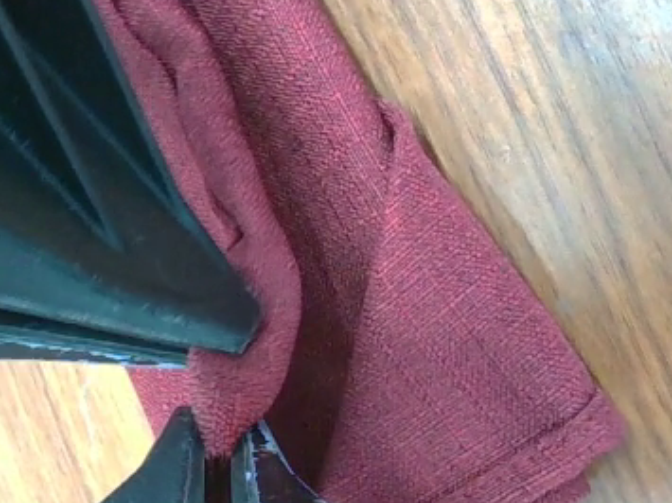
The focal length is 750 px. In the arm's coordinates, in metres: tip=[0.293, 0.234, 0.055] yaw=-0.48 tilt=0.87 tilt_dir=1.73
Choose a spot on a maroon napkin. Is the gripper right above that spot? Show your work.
Maroon napkin: at (415, 384)
Spot straight below the gripper: (288, 392)
Gap right in the picture ≈ 0.029 m
Gap up in the picture ≈ 0.006 m
Picture right, in the arm's axes = (cos(yaw), sin(yaw)) = (cos(-0.48), sin(-0.48)) = (0.887, -0.462)
Picture up, in the arm's axes = (-sin(yaw), cos(yaw)) = (0.462, 0.887)
Move = gap right × picture right + gap up × picture up = 0.029 × (0.887, -0.462) + 0.006 × (0.462, 0.887) = (0.028, -0.008) m
Goal = tip + move = (0.293, 0.234) + (0.028, -0.008) = (0.321, 0.226) m
Distance to move = √(0.028² + (-0.008)²) = 0.029 m
Lined up (within 0.02 m)? 0.029 ≥ 0.02, so no
